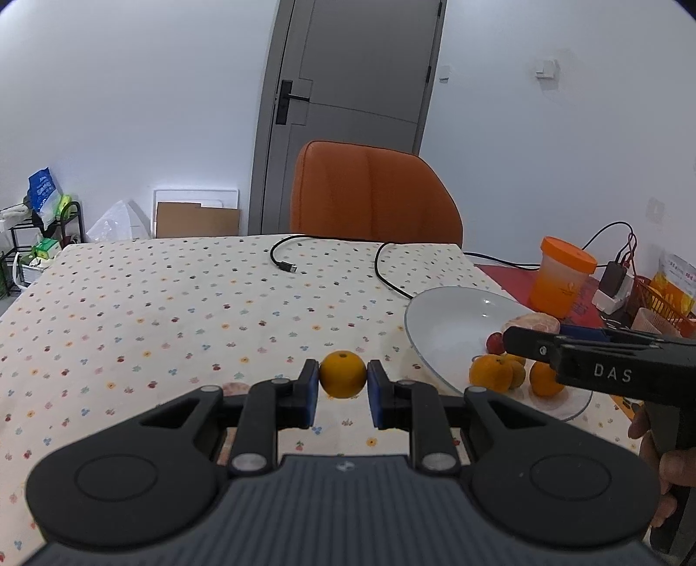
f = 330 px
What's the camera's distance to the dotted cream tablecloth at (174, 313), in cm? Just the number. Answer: 30.2
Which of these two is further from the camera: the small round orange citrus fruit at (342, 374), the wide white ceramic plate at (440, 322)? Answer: wide white ceramic plate
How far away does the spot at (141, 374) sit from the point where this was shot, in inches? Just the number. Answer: 8.8
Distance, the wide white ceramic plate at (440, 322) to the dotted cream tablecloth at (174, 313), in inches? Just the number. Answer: 11.1
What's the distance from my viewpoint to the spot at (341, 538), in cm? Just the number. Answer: 4.0
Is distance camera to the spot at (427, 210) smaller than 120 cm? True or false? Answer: true
